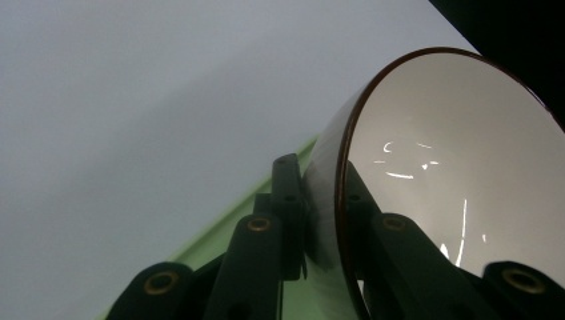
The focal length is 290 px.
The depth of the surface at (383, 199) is 13.5 cm.
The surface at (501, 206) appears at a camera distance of 10.6 cm.
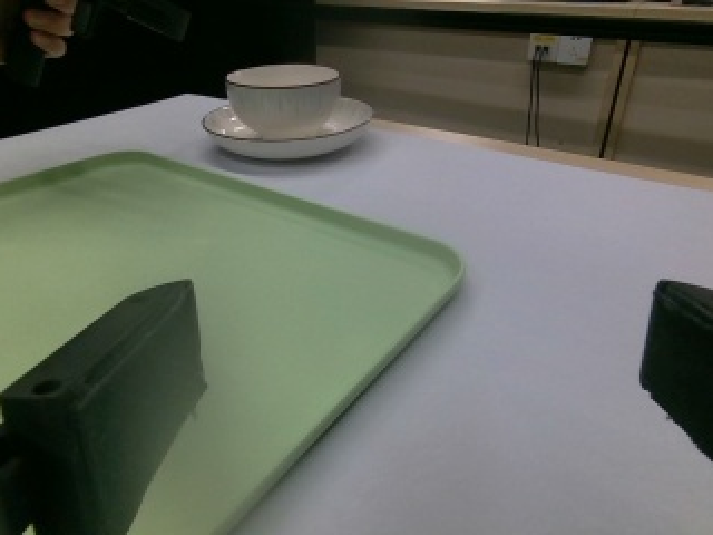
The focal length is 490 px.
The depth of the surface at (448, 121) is 168.0 cm.
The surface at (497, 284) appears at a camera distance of 28.8 cm.
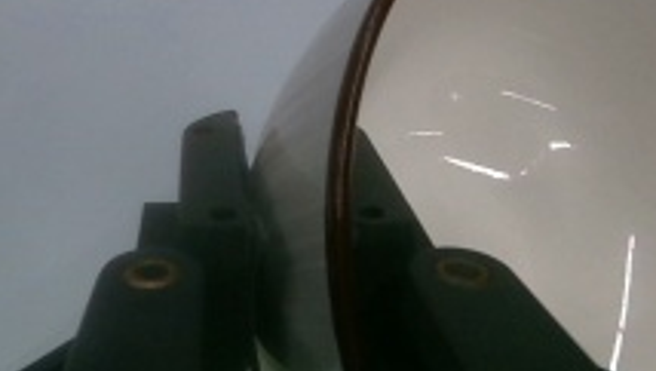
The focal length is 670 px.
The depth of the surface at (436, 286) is 6.9 cm.
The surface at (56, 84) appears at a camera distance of 19.8 cm.
